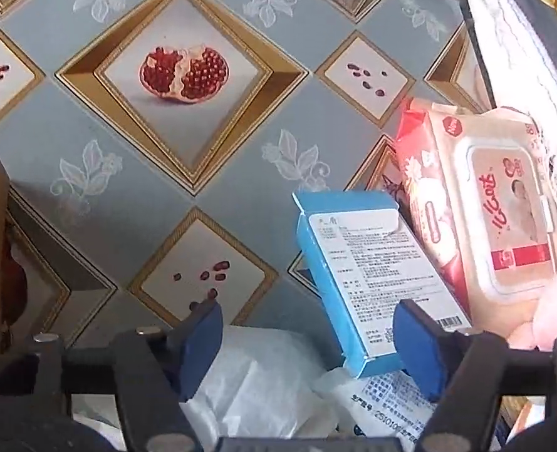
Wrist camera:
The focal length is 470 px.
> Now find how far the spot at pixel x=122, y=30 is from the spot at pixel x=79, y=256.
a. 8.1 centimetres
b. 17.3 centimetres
b
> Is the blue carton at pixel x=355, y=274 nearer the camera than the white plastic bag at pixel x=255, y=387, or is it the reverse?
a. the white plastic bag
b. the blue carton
a
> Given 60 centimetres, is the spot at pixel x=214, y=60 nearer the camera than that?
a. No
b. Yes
b
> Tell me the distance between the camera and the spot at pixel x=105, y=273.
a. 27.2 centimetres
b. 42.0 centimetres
a
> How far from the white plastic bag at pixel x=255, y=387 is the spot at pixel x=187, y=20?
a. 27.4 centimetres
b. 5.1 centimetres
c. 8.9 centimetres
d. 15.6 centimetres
a
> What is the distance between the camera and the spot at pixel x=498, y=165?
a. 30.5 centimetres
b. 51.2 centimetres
a
